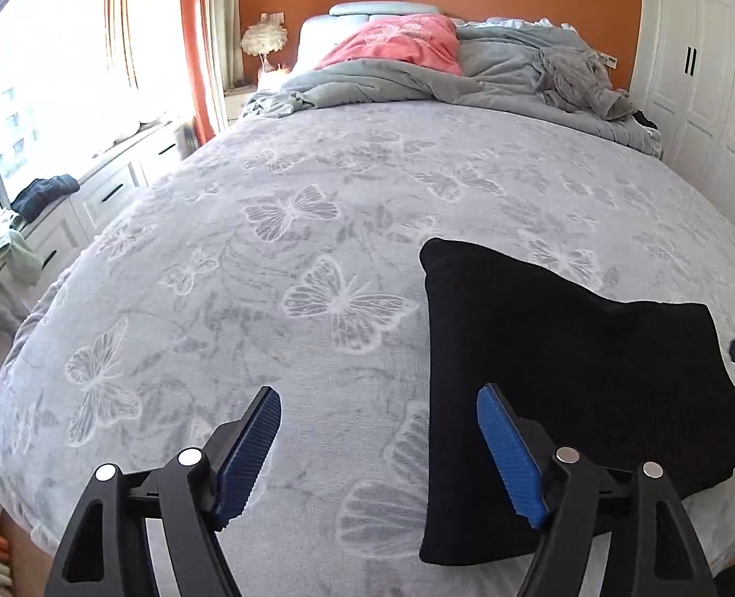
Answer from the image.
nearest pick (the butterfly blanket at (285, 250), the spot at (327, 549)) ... spot at (327, 549)
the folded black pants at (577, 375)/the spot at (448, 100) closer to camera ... folded black pants at (577, 375)
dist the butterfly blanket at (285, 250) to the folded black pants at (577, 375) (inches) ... 12
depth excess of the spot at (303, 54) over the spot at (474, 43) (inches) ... 10
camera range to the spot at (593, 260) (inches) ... 13
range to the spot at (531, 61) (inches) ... 41
